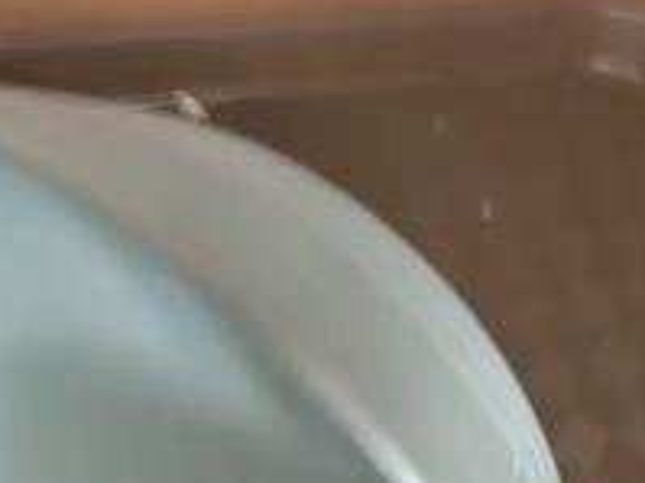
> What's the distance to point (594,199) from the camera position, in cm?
28.3 cm
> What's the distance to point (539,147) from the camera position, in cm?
29.0 cm
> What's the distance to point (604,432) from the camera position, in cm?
24.8 cm
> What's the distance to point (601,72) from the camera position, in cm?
30.6 cm
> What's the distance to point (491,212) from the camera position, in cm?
27.7 cm
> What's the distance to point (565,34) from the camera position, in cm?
31.1 cm
